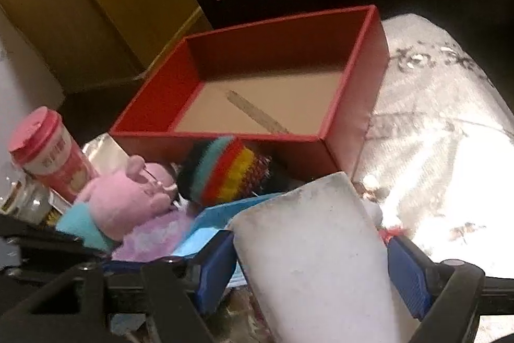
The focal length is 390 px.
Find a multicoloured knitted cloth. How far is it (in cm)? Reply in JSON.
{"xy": [221, 171], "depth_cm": 28.2}
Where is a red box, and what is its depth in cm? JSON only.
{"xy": [189, 65], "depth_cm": 52.5}
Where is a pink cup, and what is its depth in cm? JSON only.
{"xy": [41, 145], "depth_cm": 35.4}
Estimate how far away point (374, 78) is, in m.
0.382
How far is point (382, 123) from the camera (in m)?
0.368
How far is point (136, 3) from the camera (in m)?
0.889
